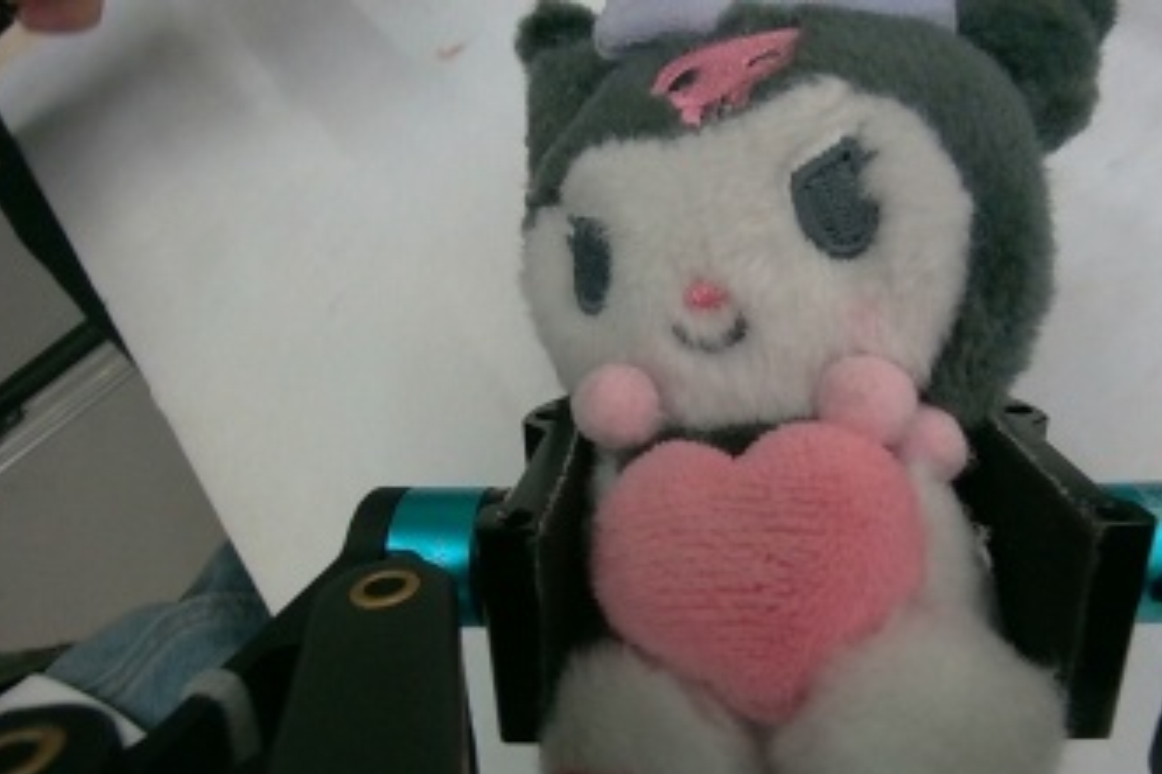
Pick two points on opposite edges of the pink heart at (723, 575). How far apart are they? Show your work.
Actual size: about 2.9 cm
Opposite edges: (648, 653), (860, 435)
Size in pixels = sqrt((860 - 648)^2 + (653 - 435)^2) = 304 px
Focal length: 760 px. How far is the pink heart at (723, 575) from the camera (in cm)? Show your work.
Depth = focal length * actual size / size in pixels = 760 * 2.9 / 304 = 7.2 cm
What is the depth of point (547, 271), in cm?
8.6
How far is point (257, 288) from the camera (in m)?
0.24
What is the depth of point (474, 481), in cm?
19.0
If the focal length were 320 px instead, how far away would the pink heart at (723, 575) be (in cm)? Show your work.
Depth = focal length * actual size / size in pixels = 320 * 2.9 / 304 = 3.1 cm
